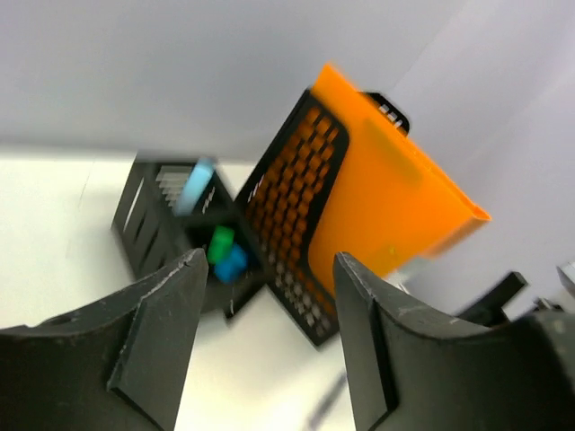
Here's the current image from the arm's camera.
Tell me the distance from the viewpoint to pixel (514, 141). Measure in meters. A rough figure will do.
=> 0.66
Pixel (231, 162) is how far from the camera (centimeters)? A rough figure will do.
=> 73
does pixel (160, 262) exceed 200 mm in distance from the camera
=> Yes
